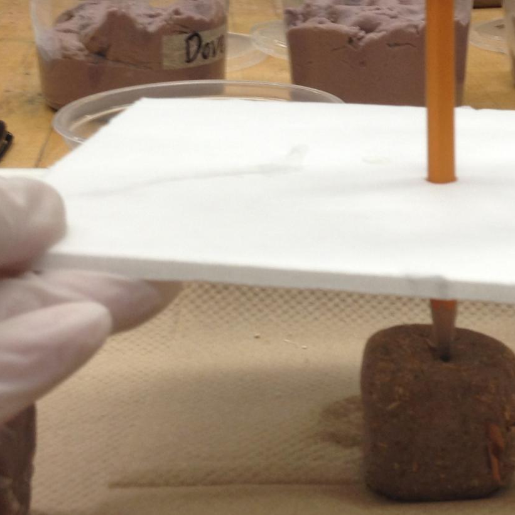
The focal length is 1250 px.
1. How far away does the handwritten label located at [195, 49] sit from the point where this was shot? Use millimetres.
563 millimetres
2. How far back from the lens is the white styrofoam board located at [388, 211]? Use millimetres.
350 millimetres
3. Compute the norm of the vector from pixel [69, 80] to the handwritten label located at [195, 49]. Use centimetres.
6.1 centimetres
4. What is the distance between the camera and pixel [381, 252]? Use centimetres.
32.8 centimetres
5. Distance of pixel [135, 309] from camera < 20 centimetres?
No
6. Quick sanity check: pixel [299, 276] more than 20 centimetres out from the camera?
Yes
